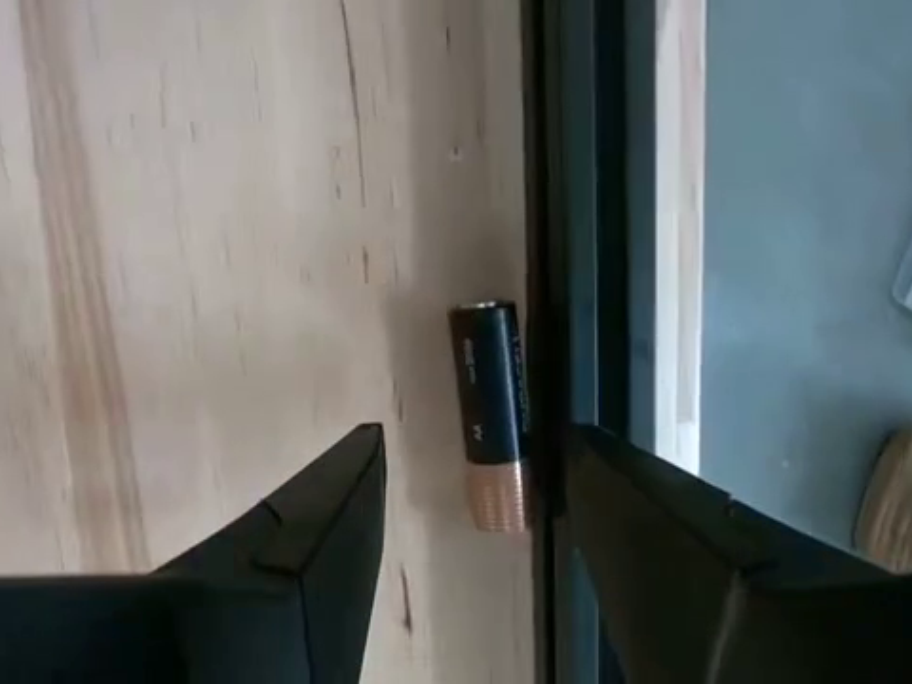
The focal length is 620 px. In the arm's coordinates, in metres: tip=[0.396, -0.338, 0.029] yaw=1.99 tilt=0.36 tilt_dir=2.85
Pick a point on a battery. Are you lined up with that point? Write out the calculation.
Battery: at (493, 413)
Going straight down, the gripper lands at: (451, 419)
Gap right in the picture ≈ 0.008 m
Gap up in the picture ≈ 0.002 m
Picture right, in the arm's axes = (cos(yaw), sin(yaw)) = (cos(1.99), sin(1.99)) = (-0.407, 0.913)
Picture up, in the arm's axes = (-sin(yaw), cos(yaw)) = (-0.913, -0.407)
Move = gap right · picture right + gap up · picture up = 0.008 · (-0.407, 0.913) + 0.002 · (-0.913, -0.407) = (-0.005, 0.006) m
Goal = tip + move = (0.396, -0.338) + (-0.005, 0.006) = (0.391, -0.332) m
Length of the move = √((-0.005)² + 0.006²) = 0.008 m
Lined up (within 0.02 m)? 0.008 < 0.02, so yes
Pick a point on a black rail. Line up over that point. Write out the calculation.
Black rail: at (548, 249)
Going straight down, the gripper lands at: (451, 419)
Gap right in the picture ≈ 0.020 m
Gap up in the picture ≈ 0.036 m
Picture right, in the arm's axes = (cos(yaw), sin(yaw)) = (cos(1.99), sin(1.99)) = (-0.407, 0.913)
Picture up, in the arm's axes = (-sin(yaw), cos(yaw)) = (-0.913, -0.407)
Move = gap right · picture right + gap up · picture up = 0.020 · (-0.407, 0.913) + 0.036 · (-0.913, -0.407) = (-0.041, 0.004) m
Goal = tip + move = (0.396, -0.338) + (-0.041, 0.004) = (0.355, -0.334) m
Length of the move = √((-0.041)² + 0.004²) = 0.041 m
Lined up to begin with (within 0.02 m)? 0.041 ≥ 0.02, so no
